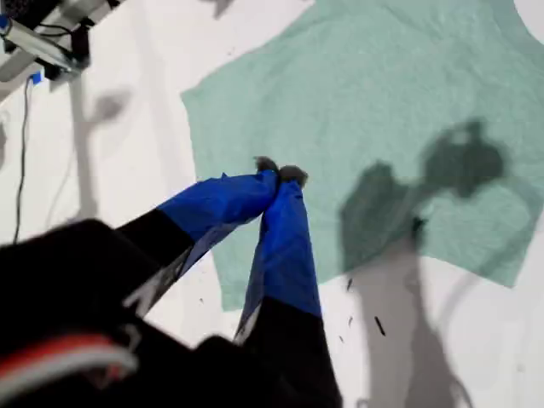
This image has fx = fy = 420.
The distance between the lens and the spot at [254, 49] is 17.7 inches.
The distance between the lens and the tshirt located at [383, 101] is 15.0 inches.
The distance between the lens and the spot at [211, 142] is 18.4 inches.
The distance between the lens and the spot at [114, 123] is 20.6 inches.
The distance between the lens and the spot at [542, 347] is 12.6 inches.
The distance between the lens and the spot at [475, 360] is 13.3 inches.
